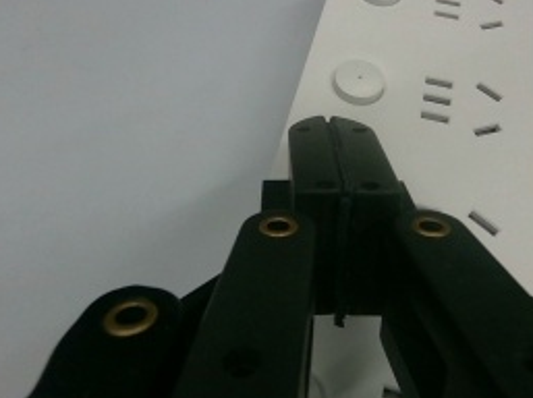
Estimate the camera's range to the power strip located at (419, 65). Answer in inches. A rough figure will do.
About 5 inches.

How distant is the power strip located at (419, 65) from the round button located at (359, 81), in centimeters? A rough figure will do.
About 2 centimeters.

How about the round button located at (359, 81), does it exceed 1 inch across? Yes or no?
No.

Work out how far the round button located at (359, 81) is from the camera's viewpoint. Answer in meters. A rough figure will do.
About 0.13 meters.

